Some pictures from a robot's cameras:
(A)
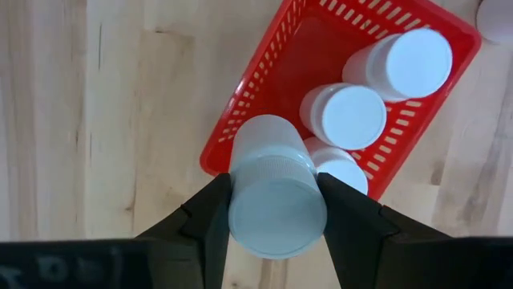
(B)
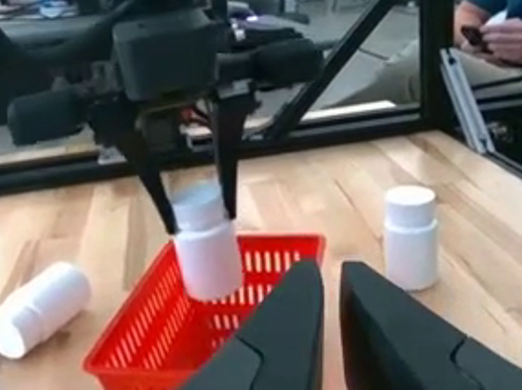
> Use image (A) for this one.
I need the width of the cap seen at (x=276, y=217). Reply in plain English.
It's about 3.3 cm across.
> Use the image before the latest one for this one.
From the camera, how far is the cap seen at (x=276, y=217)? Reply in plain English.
9.0 cm from the camera.
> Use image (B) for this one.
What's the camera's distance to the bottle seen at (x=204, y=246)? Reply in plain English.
Somewhere near 36.1 cm.
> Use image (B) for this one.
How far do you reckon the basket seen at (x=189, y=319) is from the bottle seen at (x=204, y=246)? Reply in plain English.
Around 8.1 cm, point to point.
